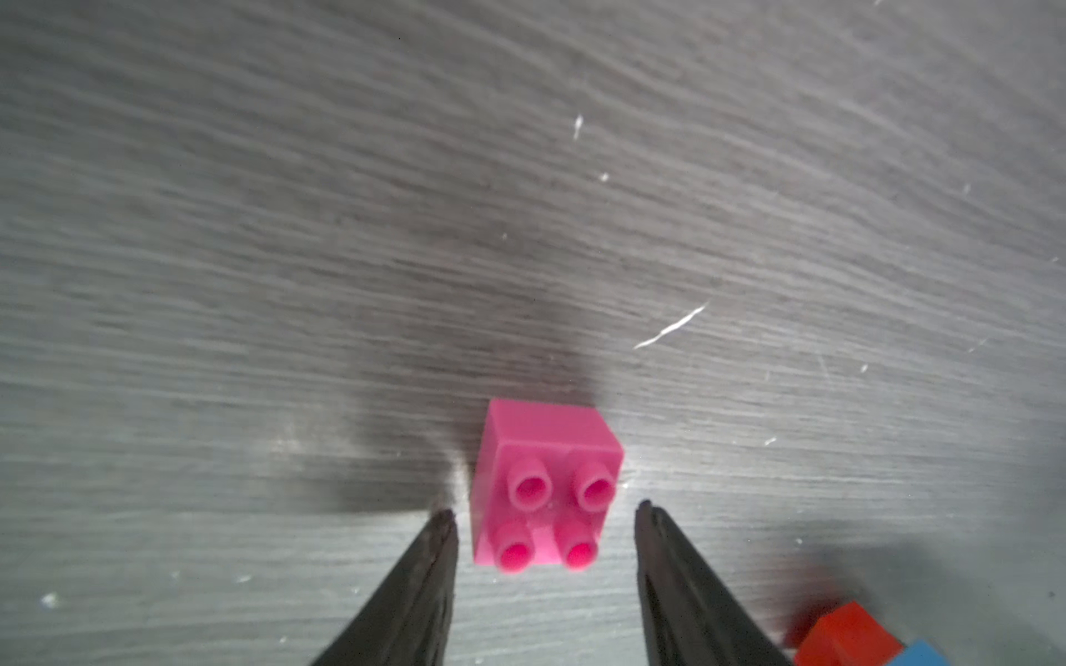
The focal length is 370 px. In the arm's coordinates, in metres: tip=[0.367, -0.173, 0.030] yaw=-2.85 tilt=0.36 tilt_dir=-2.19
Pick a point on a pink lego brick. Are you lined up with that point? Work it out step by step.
Pink lego brick: pixel (549, 459)
Going straight down, the gripper lands at: (543, 531)
Offset right in the image ≈ 0.000 m
Offset up in the image ≈ 0.022 m
Image right, in the arm's axes = (cos(yaw), sin(yaw)) = (cos(-2.85), sin(-2.85)) = (-0.958, -0.287)
Image up, in the arm's axes = (-sin(yaw), cos(yaw)) = (0.287, -0.958)
Move = offset right × image right + offset up × image up = 0.000 × (-0.958, -0.287) + 0.022 × (0.287, -0.958) = (0.006, -0.021) m
New position = tip + move = (0.367, -0.173) + (0.006, -0.021) = (0.373, -0.194) m
Distance to move = √(0.006² + (-0.021)²) = 0.022 m
Lined up (within 0.02 m)? 0.022 ≥ 0.02, so no
